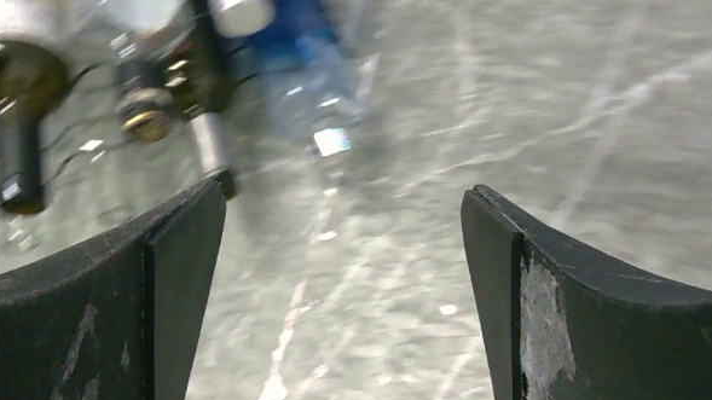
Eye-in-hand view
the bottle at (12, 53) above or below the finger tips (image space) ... Above.
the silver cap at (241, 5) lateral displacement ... 0.07 meters left.
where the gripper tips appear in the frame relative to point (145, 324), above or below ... Above.
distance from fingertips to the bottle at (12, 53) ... 0.33 meters.
